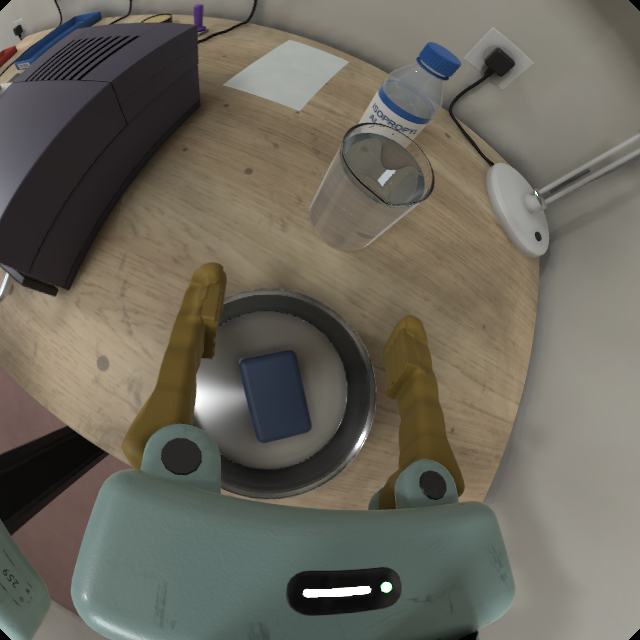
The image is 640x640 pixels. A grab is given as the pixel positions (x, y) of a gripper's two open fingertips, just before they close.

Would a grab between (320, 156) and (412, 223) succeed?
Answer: Yes

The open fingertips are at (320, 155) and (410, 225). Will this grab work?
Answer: Yes

